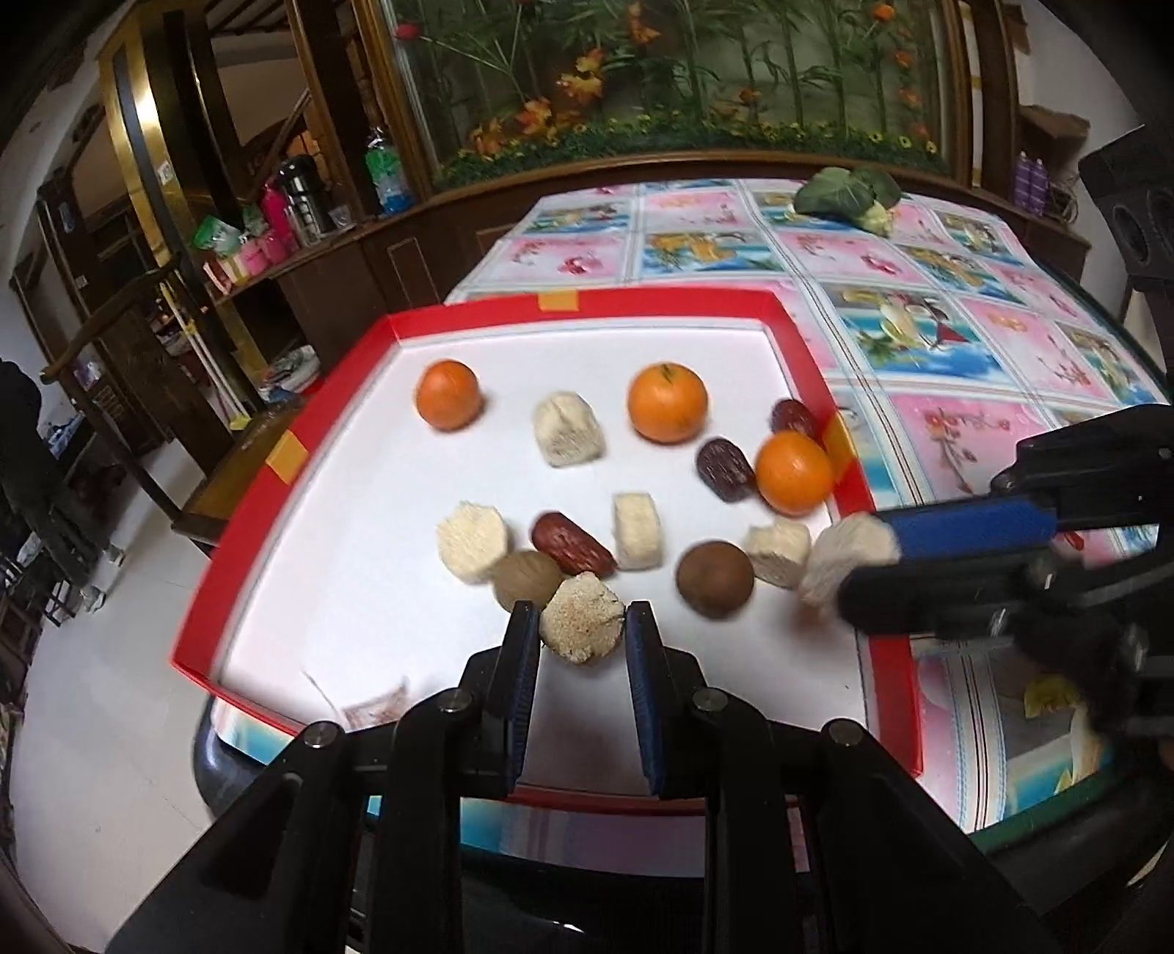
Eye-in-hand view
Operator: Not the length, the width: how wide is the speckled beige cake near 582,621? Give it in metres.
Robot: Looks like 0.023 m.
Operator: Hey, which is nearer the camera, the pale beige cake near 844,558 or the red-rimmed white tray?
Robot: Going with the pale beige cake.
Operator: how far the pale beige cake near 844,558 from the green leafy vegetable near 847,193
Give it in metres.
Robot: It comes to 0.505 m.
